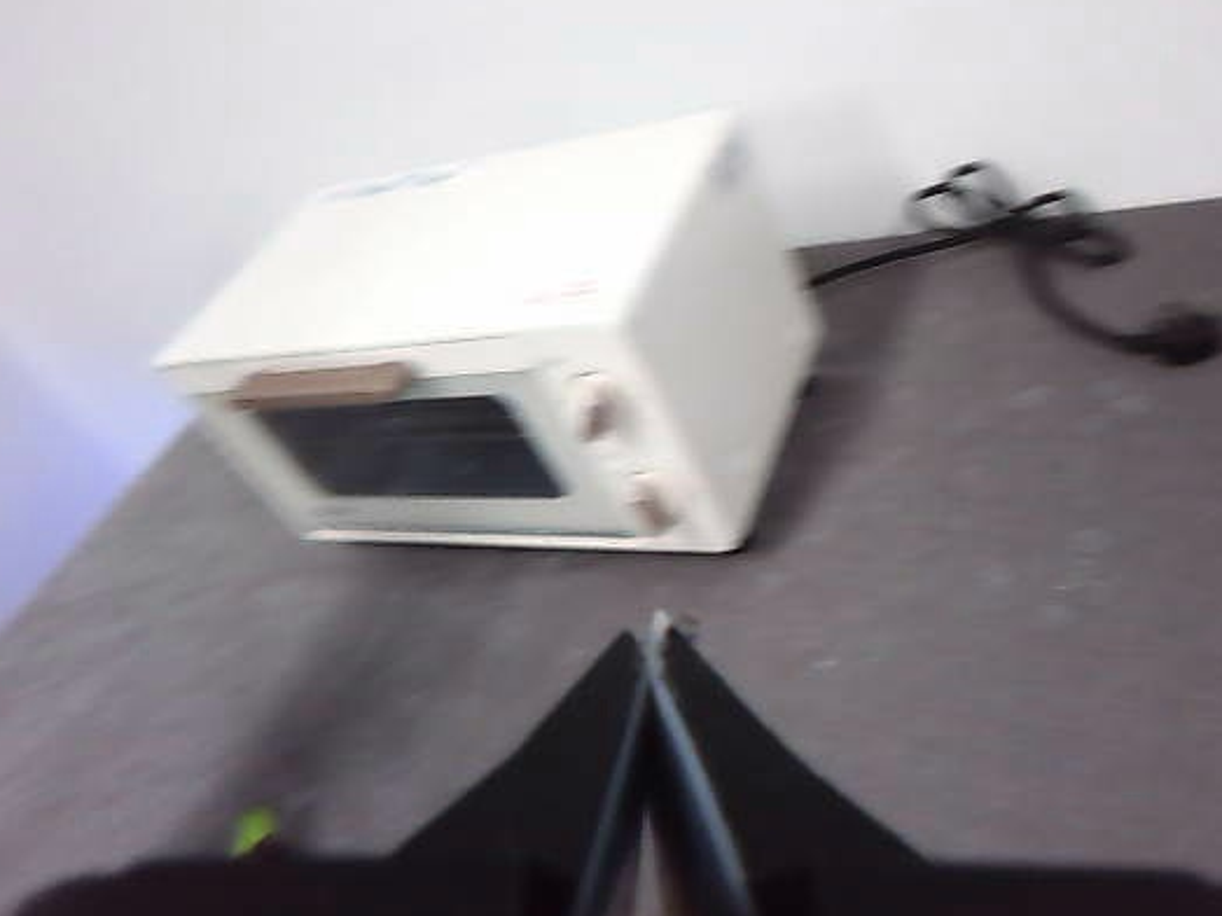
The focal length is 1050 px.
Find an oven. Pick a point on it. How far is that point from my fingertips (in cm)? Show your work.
Where the fingertips would meet: at (653, 655), depth: about 13.4 cm
Oven: at (505, 339), depth: about 53.9 cm
Ahead = object depth - fingertip depth = 53.9 - 13.4 = 40.5 cm
Right of the fingertips: about -7.6 cm
Down from the fingertips: about -8.3 cm
Distance = sqrt(ahead^2 + right^2 + down^2) = sqrt(40.5^2 + (-7.6)^2 + (-8.3)^2) = 42.0 cm
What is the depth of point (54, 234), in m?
1.22
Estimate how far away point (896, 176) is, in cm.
79.7
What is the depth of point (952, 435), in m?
0.66
